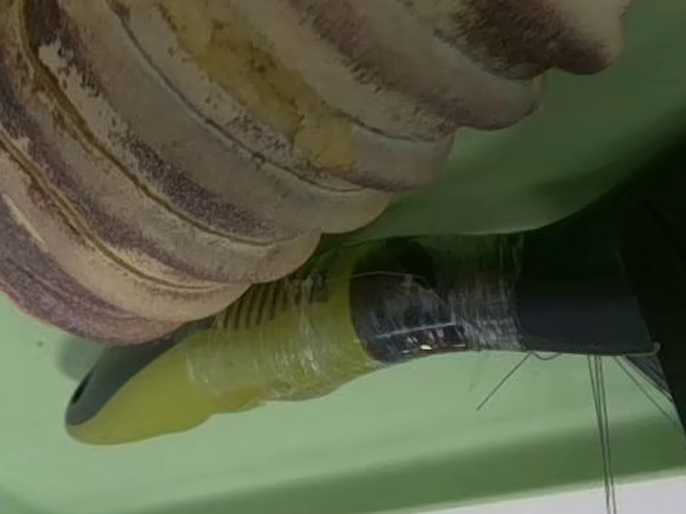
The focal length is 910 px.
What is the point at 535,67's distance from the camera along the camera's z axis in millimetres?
123

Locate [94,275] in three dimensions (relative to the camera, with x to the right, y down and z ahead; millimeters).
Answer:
(-44, 3, 155)

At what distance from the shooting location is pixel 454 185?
183mm

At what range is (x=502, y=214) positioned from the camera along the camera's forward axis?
0.18m

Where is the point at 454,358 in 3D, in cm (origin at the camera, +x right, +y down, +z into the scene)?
(2.5, 2.4, 21.8)

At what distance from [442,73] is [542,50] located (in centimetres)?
1.3

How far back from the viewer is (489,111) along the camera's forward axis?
0.418 ft

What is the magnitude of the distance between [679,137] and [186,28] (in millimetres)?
89

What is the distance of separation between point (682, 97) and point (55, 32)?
10.2 centimetres

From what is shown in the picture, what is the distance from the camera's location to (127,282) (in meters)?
0.16

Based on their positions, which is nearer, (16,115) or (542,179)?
(16,115)

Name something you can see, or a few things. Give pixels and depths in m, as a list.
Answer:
- loaf (298, 21): 0.115 m

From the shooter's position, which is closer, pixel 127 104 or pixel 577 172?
pixel 127 104

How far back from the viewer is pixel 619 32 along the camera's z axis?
0.12m

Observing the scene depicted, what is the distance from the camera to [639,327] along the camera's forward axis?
15.0 cm

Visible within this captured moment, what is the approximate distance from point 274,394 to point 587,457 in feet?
0.27

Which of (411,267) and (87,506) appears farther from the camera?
(87,506)

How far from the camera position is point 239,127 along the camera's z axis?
128 mm
